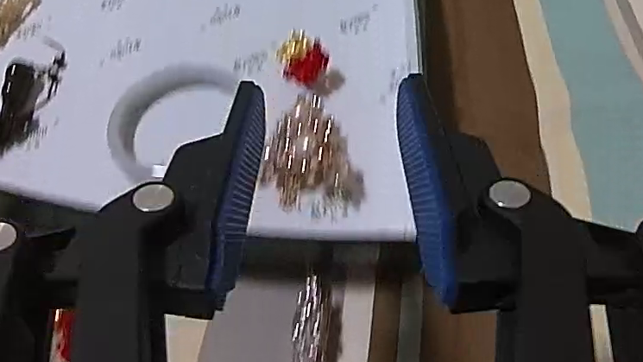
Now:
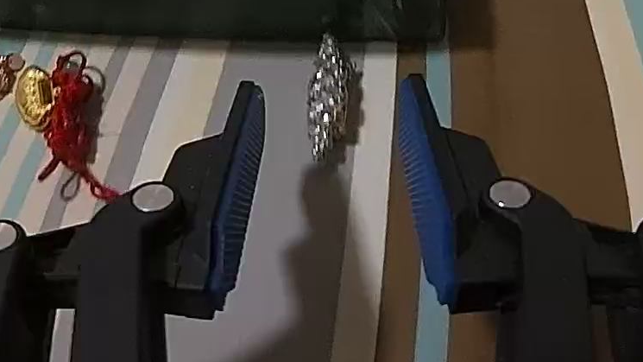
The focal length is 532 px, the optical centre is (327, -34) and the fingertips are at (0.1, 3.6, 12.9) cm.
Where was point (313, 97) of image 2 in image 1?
[297, 337]
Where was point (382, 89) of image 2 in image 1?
[359, 326]
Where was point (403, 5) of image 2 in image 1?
[380, 261]
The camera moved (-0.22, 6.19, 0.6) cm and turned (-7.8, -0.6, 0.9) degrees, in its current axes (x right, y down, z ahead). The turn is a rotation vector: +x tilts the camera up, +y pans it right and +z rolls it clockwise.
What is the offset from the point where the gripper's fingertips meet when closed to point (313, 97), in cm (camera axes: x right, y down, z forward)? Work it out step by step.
Same point in image 1: (297, 337)
Lens distortion: too large to triangulate
Depth by eye ≈ 15.4 cm
Right of the camera = (x - centre x) · depth / focal length = (313 - 327) · 15.4 / 532 = -0.4 cm
Down from the camera = (y - centre y) · depth / focal length = (97 - (-34)) · 15.4 / 532 = 3.8 cm
Offset = (right, down, depth) - fingertips = (-0.4, 3.8, 15.4) - (0.1, 3.6, 12.9) = (-0.5, 0.2, 2.5) cm
Between the fingers? no
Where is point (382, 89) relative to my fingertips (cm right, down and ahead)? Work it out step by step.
Same point in image 1: (359, 326)
Lens distortion: too large to triangulate
Depth by eye ≈ 15.8 cm
Right of the camera = (x - centre x) · depth / focal length = (382 - 327) · 15.8 / 532 = 1.6 cm
Down from the camera = (y - centre y) · depth / focal length = (89 - (-34)) · 15.8 / 532 = 3.7 cm
Offset = (right, down, depth) - fingertips = (1.6, 3.7, 15.8) - (0.1, 3.6, 12.9) = (1.5, 0.1, 2.9) cm
Between the fingers? no
